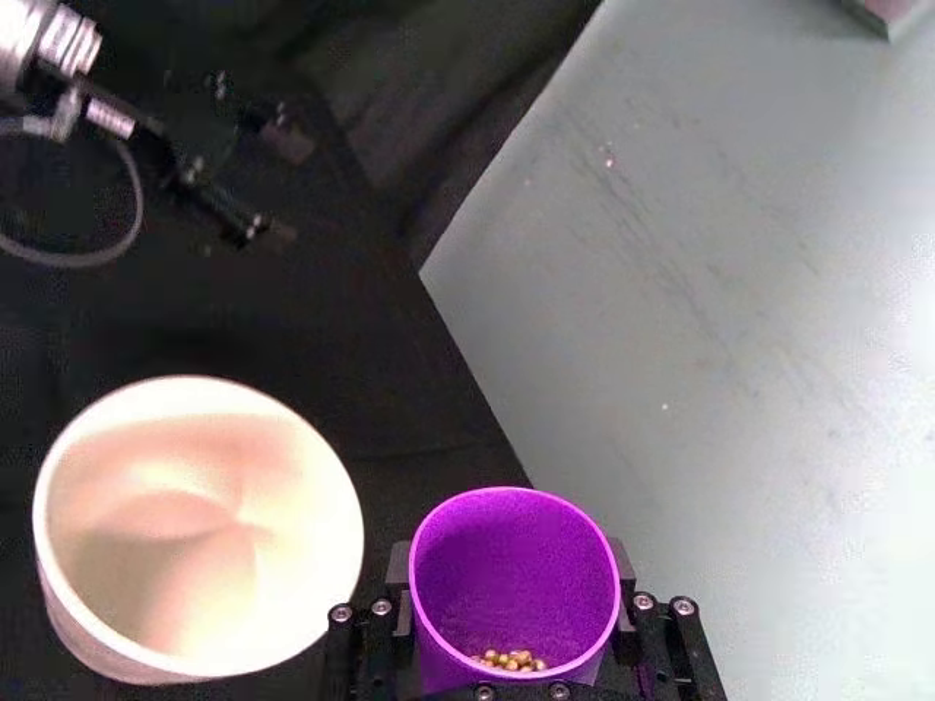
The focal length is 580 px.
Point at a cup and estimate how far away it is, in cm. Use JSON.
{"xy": [199, 525], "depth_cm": 29.8}
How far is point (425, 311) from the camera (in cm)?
59.3
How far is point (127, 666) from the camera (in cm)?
20.3
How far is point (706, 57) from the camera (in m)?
0.730
